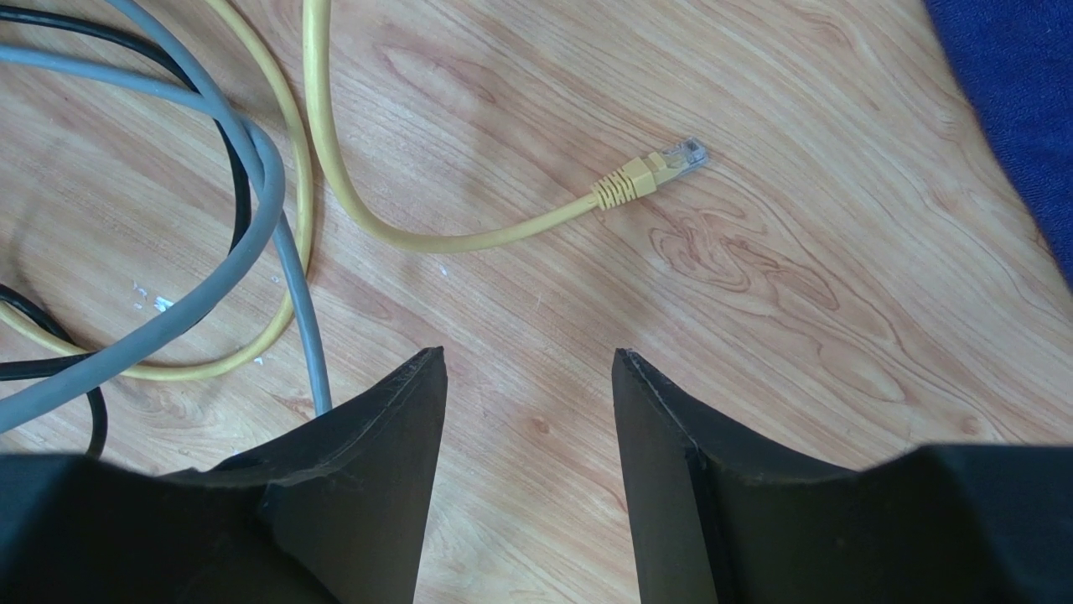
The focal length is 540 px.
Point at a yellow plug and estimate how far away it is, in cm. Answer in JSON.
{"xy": [634, 181], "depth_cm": 20.4}
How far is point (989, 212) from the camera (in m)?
0.204
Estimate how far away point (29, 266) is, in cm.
24.2
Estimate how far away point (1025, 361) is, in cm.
21.8
